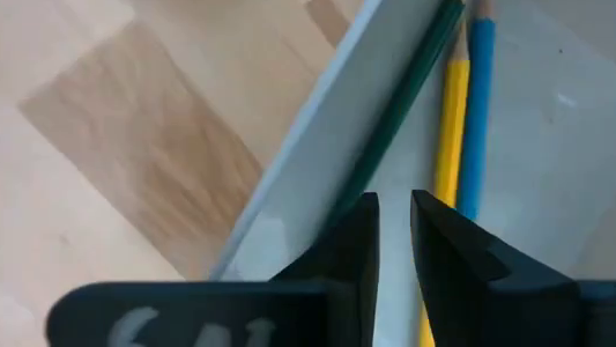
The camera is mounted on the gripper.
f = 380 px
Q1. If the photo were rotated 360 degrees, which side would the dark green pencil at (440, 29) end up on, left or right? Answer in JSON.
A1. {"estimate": "right"}

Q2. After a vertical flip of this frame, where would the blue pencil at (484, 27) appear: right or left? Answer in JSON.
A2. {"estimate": "right"}

